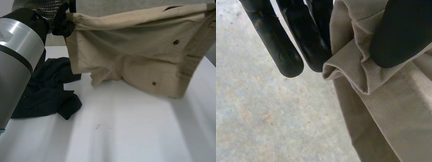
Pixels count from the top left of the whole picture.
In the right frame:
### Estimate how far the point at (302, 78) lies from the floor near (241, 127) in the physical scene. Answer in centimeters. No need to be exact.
approximately 25cm

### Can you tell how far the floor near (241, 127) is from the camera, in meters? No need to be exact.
approximately 0.68m

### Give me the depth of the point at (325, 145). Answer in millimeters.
approximately 706mm

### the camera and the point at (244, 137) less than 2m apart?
yep

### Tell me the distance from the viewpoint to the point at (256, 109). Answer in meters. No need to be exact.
approximately 0.69m

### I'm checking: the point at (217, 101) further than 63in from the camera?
nope

